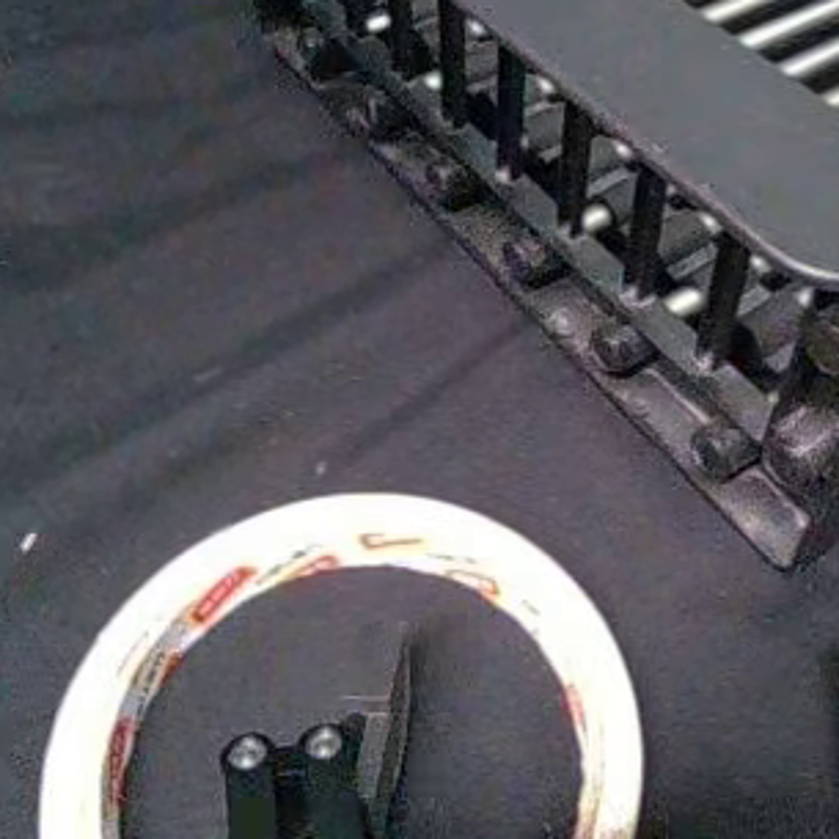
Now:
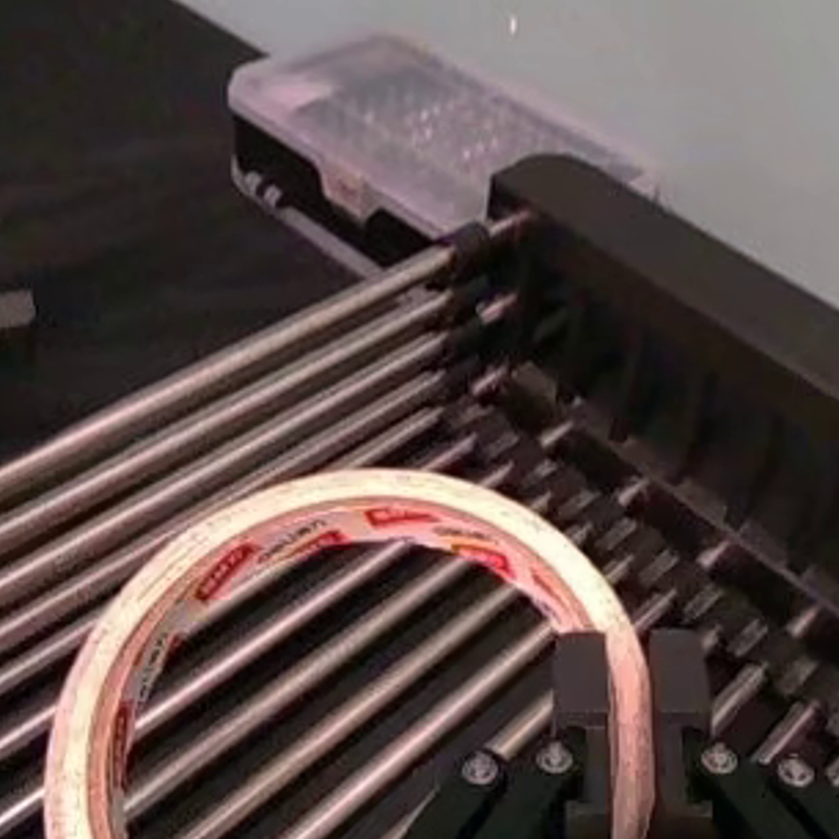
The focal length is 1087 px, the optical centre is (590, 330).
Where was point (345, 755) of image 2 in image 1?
[745, 29]
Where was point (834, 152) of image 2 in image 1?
out of view
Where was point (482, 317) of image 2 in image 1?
out of view
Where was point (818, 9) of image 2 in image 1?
out of view
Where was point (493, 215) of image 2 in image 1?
out of view
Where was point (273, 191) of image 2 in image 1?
out of view
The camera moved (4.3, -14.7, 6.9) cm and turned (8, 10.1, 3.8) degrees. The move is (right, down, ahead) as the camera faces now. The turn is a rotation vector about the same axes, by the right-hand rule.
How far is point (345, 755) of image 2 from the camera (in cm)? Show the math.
Match in image 1: (745, 29)
Lens distortion: small
With the camera's turn undone = (745, 29) rotated by (-8, -10.1, -3.8) degrees = (536, 186)
Shift in y = 186 - 755 = -569 px
Pixels from centre = 186 - 330 = -144 px
Depth = (focal length * move down - pixels from centre * move ahead) / shift = (1087 * (-14.7) - (-144) * 6.9) / (-569) = (-15978.9 - (-993.6)) / (-569) = -14985.3 / (-569) = 26.3 cm
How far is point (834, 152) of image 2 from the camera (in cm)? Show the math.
Match in image 1: out of view, so can't triangulate
Depth by eye ≈ 36.8 cm
